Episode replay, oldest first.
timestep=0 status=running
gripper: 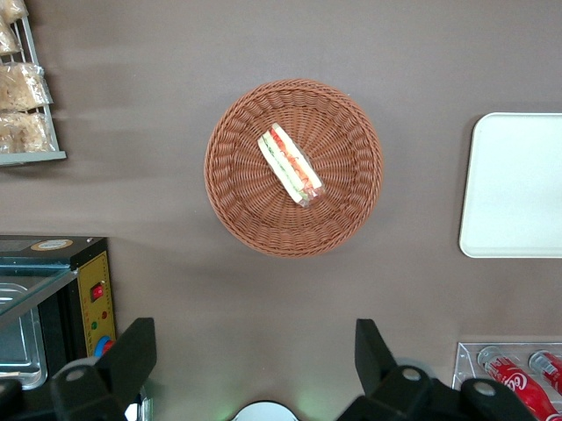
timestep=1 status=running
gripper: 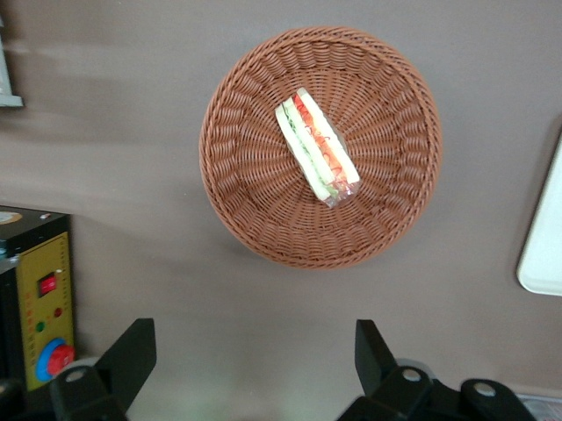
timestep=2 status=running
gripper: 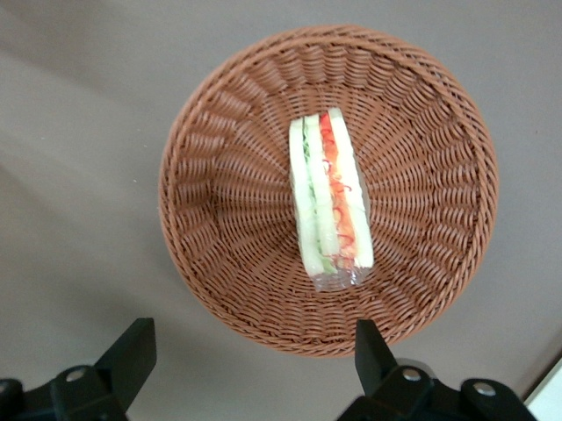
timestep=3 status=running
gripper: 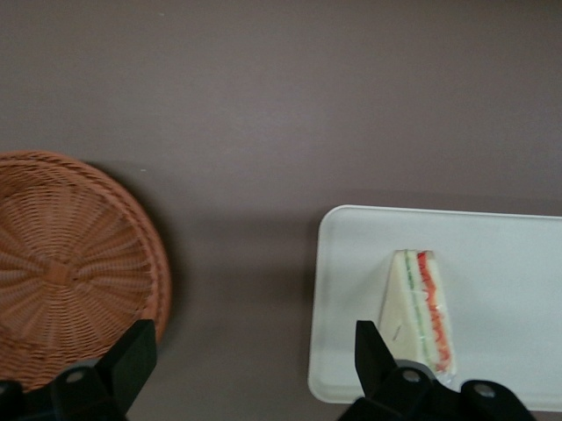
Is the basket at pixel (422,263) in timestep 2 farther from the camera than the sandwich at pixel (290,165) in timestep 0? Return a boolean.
False
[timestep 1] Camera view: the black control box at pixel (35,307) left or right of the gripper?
Left.
